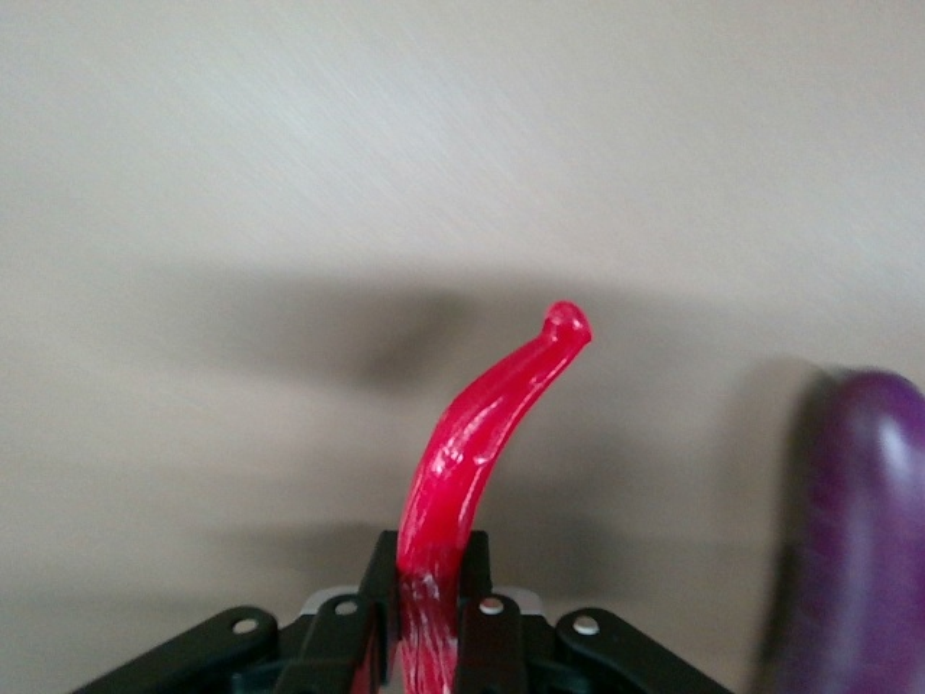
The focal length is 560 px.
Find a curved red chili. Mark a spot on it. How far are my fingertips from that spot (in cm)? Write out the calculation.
Where the fingertips would meet: at (431, 565), depth ≈ 16.4 cm
Curved red chili: at (486, 427), depth ≈ 13.0 cm
Ahead = object depth - fingertip depth = 13.0 - 16.4 = -3.4 cm
Right of the fingertips ≈ 1.5 cm
Down from the fingertips ≈ -4.5 cm
Total distance = sqrt(ahead^2 + right^2 + down^2) = sqrt((-3.4)^2 + 1.5^2 + (-4.5)^2) = 5.8 cm
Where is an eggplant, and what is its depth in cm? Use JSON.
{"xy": [852, 534], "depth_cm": 15.6}
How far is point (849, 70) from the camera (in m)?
0.155
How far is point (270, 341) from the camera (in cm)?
15.9
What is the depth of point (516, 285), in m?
0.161
